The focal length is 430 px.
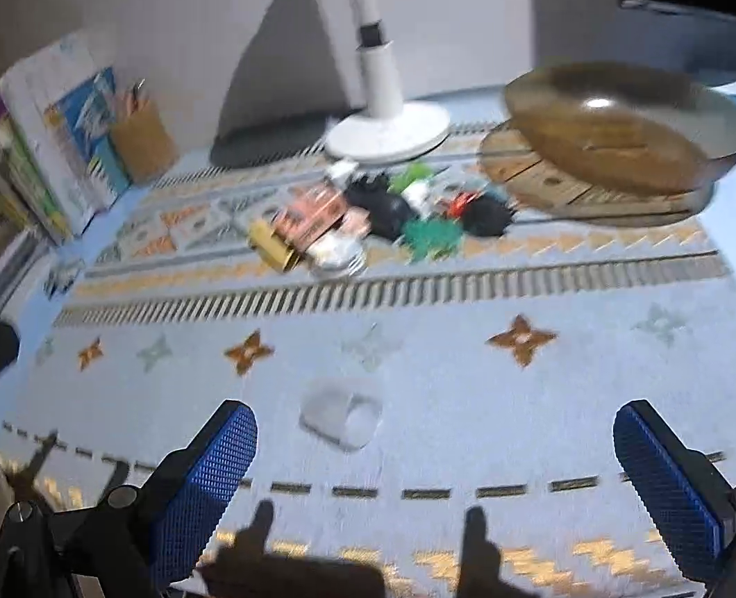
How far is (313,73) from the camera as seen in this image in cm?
55.7

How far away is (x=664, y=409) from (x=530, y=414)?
0.084 meters

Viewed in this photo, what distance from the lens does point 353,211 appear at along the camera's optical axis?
0.396m

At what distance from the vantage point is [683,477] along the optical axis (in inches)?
2.49

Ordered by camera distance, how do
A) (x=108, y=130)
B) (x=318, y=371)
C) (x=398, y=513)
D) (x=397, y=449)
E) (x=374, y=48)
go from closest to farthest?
(x=398, y=513) < (x=397, y=449) < (x=318, y=371) < (x=374, y=48) < (x=108, y=130)

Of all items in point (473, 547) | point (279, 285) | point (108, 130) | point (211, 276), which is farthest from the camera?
point (108, 130)

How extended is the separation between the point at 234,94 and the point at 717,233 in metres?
0.662

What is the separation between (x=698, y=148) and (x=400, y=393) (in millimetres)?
430

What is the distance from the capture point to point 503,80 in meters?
0.521

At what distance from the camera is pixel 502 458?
21.6 cm

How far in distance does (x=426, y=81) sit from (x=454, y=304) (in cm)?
39.2

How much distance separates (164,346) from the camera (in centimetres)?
34.6

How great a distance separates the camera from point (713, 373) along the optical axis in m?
0.203

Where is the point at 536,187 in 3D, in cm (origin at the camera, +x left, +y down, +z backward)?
(-16.0, -10.7, -37.8)

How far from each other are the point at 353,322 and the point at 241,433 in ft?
0.690

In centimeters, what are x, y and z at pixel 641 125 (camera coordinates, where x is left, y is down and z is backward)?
(-31.9, -20.7, -40.1)

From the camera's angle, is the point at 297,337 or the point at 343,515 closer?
the point at 343,515

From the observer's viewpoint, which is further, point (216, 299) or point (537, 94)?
point (537, 94)

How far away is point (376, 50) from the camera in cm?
45.1

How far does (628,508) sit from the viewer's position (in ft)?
0.567

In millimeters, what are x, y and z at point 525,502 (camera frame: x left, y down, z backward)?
(-78, 108, -195)

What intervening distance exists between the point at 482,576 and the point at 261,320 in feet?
0.809

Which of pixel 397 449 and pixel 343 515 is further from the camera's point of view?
pixel 397 449
